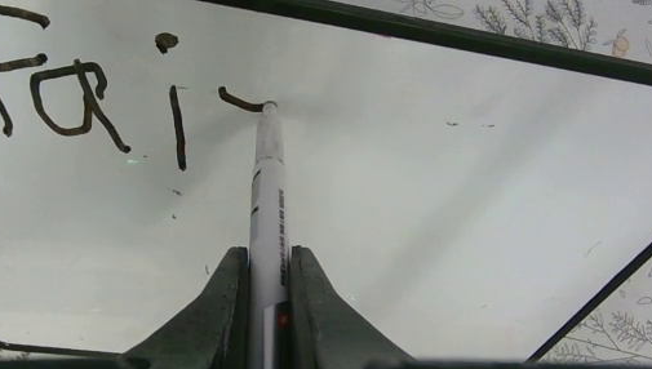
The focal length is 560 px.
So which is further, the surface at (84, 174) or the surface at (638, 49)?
The surface at (638, 49)
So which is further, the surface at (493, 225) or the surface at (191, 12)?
The surface at (493, 225)
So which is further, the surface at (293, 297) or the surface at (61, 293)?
The surface at (61, 293)
